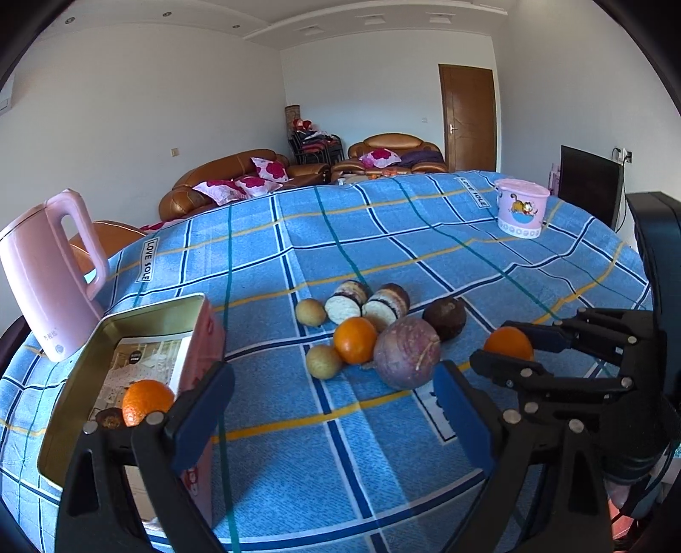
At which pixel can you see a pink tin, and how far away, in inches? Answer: 128,315, 8.5 in
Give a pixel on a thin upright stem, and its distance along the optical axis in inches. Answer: no thin upright stem in view
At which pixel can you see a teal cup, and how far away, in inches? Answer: teal cup not found
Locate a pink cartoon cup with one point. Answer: 522,209
